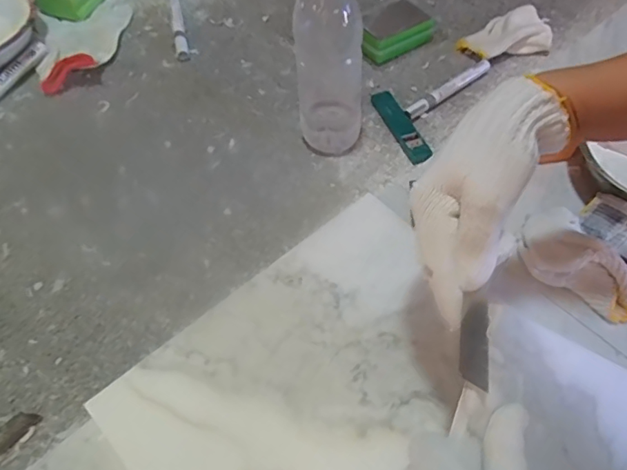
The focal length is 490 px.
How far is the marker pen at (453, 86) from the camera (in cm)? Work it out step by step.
Edges: (408, 115), (490, 62)
Physical size across the view: about 11.8 cm
Size in pixels = sqrt((490 - 408)^2 + (115 - 62)^2) = 98 px
Distance = focal length * physical size / size in pixels = 490 * 11.8 / 98 = 59.0 cm
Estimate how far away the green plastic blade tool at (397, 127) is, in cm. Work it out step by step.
Edges: (378, 92), (425, 161)
Physical size across the view: about 9.6 cm
Size in pixels = sqrt((425 - 378)^2 + (161 - 92)^2) = 83 px
Distance = focal length * physical size / size in pixels = 490 * 9.6 / 83 = 56.7 cm
